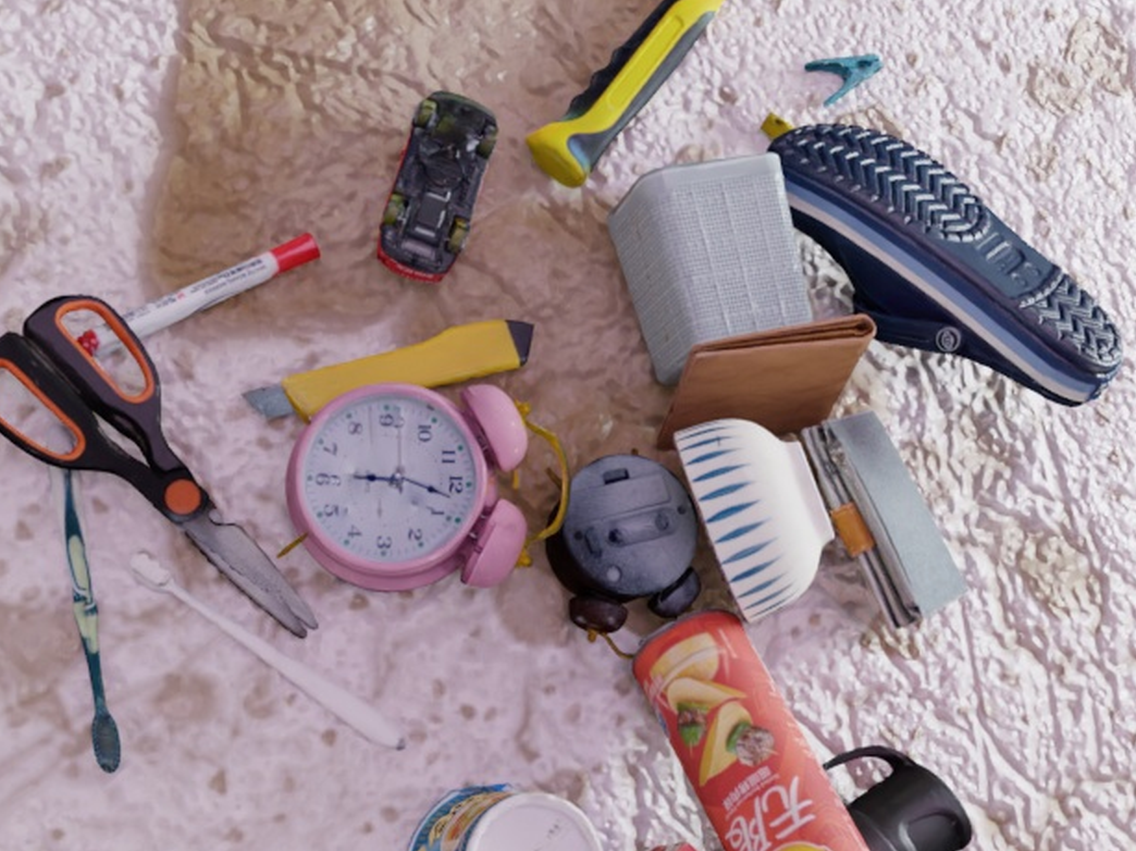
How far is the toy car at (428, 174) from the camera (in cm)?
99.4
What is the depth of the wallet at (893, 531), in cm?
101.3
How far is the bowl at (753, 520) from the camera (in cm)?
96.1
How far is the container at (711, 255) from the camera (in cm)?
101.2
